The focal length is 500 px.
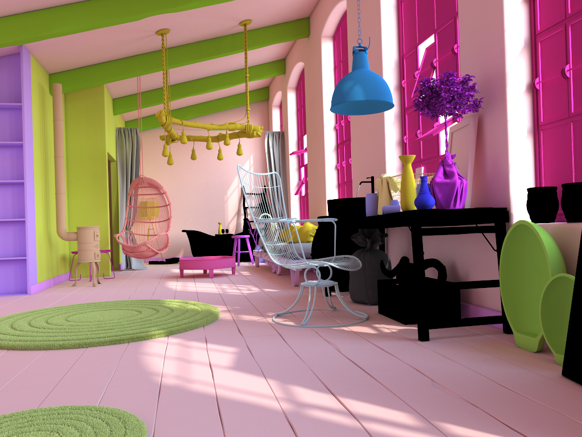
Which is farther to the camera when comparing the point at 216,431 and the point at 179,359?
the point at 179,359

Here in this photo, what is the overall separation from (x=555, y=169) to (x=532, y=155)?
201 mm

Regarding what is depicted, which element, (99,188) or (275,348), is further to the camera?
(99,188)

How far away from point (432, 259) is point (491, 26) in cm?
174

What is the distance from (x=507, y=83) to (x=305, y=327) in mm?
2155

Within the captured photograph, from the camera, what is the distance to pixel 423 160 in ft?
16.1

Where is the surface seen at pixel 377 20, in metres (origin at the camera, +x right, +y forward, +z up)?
(0.93, 5.40, 2.18)

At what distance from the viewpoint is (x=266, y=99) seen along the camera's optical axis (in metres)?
12.3

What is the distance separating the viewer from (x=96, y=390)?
2.36 metres

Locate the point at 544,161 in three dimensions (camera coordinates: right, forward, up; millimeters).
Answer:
(1654, 3286, 407)

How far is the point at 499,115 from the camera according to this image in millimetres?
3384

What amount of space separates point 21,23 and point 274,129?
6.92m

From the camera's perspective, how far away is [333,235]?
17.8 ft

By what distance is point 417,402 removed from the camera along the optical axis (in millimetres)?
2074

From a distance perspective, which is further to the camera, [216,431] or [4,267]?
[4,267]

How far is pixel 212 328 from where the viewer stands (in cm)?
374

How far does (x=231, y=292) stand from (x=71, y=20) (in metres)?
3.49

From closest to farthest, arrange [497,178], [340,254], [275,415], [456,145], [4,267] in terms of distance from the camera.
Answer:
[275,415] → [497,178] → [456,145] → [340,254] → [4,267]

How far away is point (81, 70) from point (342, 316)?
574cm

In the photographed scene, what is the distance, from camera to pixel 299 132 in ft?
33.1

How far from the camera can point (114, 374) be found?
262 cm

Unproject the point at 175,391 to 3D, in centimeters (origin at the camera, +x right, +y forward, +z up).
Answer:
(-53, 230, -76)

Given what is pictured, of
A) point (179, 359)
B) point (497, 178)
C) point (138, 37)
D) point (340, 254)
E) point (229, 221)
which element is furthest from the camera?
point (229, 221)
